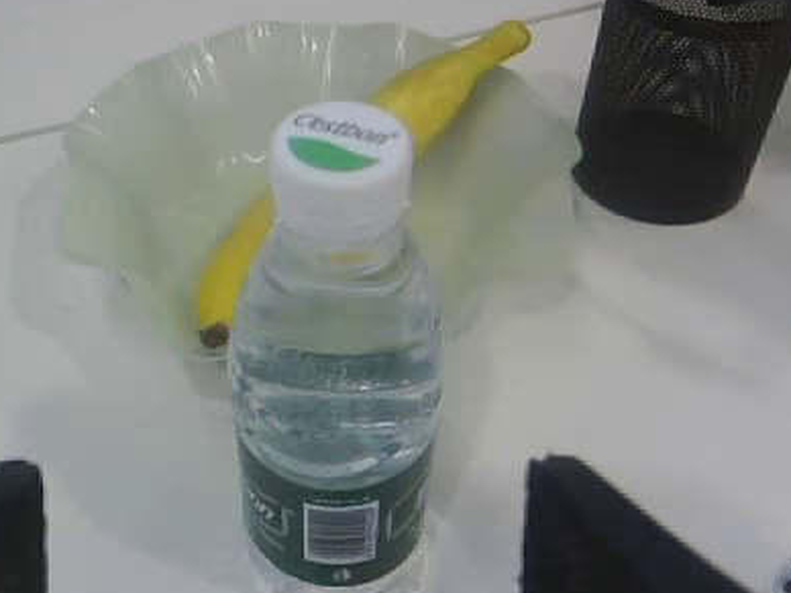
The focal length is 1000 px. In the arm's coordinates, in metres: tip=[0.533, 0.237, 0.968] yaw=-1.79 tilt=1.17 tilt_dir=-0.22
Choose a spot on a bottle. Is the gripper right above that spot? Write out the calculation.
Bottle: at (335, 343)
Going straight down, the gripper lands: below the image
Offset right in the image ≈ 0.013 m
Offset up in the image ≈ 0.098 m
Image right, in the arm's axes = (cos(yaw), sin(yaw)) = (cos(-1.79), sin(-1.79)) = (-0.217, -0.976)
Image up, in the arm's axes = (-sin(yaw), cos(yaw)) = (0.976, -0.217)
Move = offset right × image right + offset up × image up = 0.013 × (-0.217, -0.976) + 0.098 × (0.976, -0.217) = (0.093, -0.034) m
Target = tip + move = (0.533, 0.237) + (0.093, -0.034) = (0.626, 0.203) m
Length of the move = √(0.093² + (-0.034)²) = 0.099 m
Lined up (within 0.02 m)? 0.099 ≥ 0.02, so no
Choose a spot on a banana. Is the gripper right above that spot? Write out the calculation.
Banana: at (425, 94)
Going straight down, the gripper lands: below the image
Offset right in the image ≈ 0.064 m
Offset up in the image ≈ 0.304 m
Image right, in the arm's axes = (cos(yaw), sin(yaw)) = (cos(-1.79), sin(-1.79)) = (-0.217, -0.976)
Image up, in the arm's axes = (-sin(yaw), cos(yaw)) = (0.976, -0.217)
Move = offset right × image right + offset up × image up = 0.064 × (-0.217, -0.976) + 0.304 × (0.976, -0.217) = (0.283, -0.128) m
Target = tip + move = (0.533, 0.237) + (0.283, -0.128) = (0.816, 0.109) m
Length of the move = √(0.283² + (-0.128)²) = 0.311 m
Lined up (within 0.02 m)? 0.311 ≥ 0.02, so no
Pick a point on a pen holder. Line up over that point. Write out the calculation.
Pen holder: at (688, 72)
Going straight down, the gripper lands: below the image
Offset right in the image ≈ 0.165 m
Offset up in the image ≈ 0.283 m
Image right, in the arm's axes = (cos(yaw), sin(yaw)) = (cos(-1.79), sin(-1.79)) = (-0.217, -0.976)
Image up, in the arm's axes = (-sin(yaw), cos(yaw)) = (0.976, -0.217)
Move = offset right × image right + offset up × image up = 0.165 × (-0.217, -0.976) + 0.283 × (0.976, -0.217) = (0.240, -0.222) m
Target = tip + move = (0.533, 0.237) + (0.240, -0.222) = (0.773, 0.015) m
Length of the move = √(0.240² + (-0.222)²) = 0.327 m
Lined up already (within 0.02 m)? 0.327 ≥ 0.02, so no
